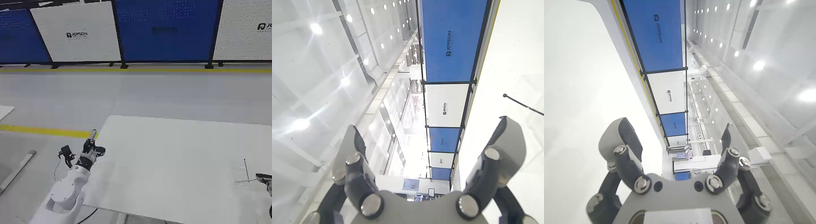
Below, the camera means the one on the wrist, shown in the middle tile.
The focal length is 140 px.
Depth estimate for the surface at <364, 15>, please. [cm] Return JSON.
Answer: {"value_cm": 598.9}
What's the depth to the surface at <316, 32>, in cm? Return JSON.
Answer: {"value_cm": 435.4}
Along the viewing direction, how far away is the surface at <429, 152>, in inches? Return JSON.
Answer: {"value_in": 171.4}
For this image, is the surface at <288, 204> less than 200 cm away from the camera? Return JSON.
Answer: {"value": false}
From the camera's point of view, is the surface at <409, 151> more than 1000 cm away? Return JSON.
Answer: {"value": false}
